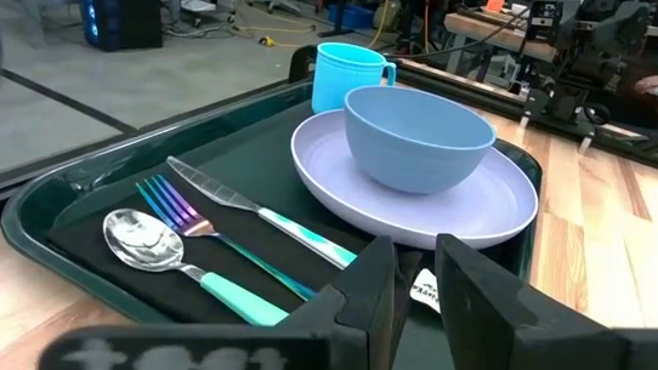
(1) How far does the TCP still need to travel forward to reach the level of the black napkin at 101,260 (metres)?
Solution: Around 0.117 m.
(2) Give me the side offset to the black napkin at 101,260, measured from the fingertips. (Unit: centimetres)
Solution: Left: 18.9 cm.
